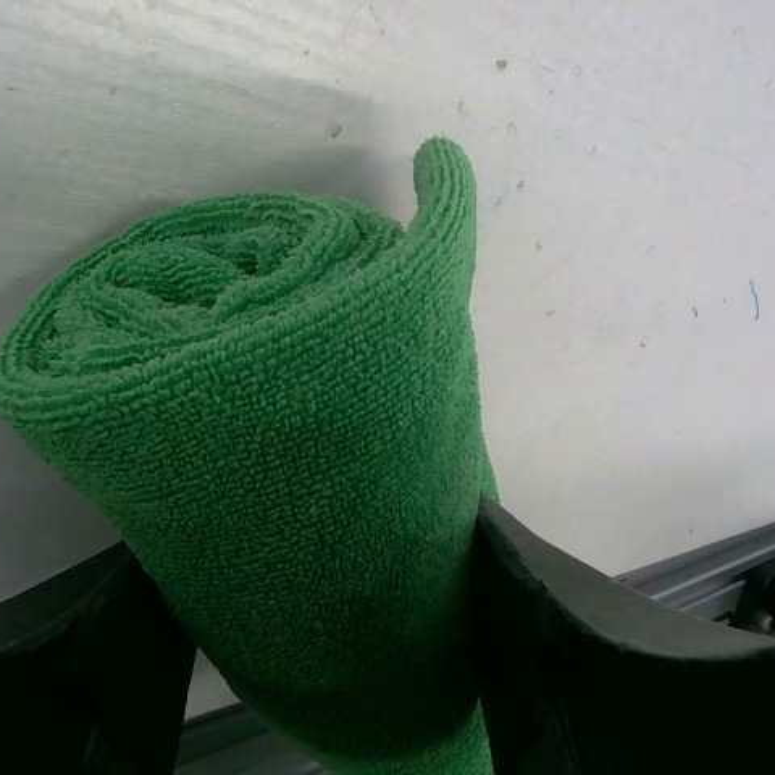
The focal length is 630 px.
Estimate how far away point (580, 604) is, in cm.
8.0
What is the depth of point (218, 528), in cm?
8.3
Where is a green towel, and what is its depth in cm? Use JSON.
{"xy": [249, 375], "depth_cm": 7.2}
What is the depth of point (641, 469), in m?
0.269
